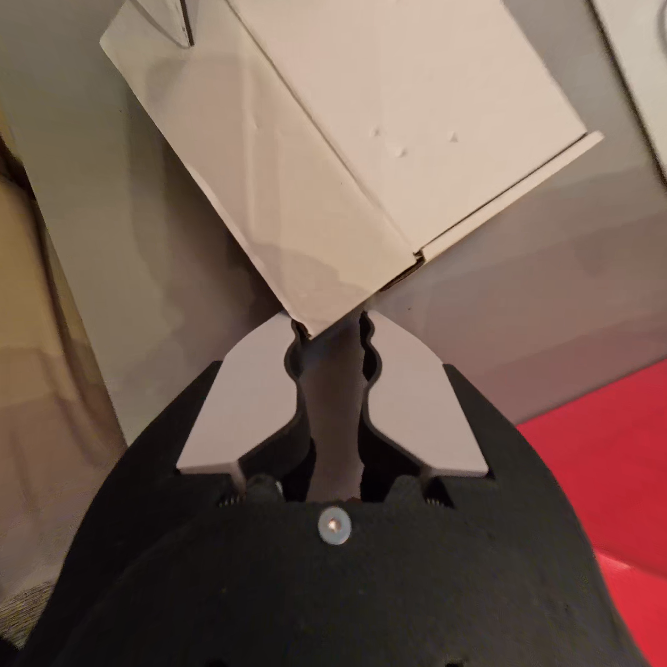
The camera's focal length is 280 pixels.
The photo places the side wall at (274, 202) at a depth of 11 cm.
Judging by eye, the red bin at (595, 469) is 10 cm from the camera.
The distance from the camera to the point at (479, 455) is 7 cm.
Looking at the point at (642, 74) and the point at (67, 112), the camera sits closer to the point at (67, 112).
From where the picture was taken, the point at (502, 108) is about 11 cm away.
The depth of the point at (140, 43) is 11 cm.
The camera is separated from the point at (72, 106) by 14 cm.
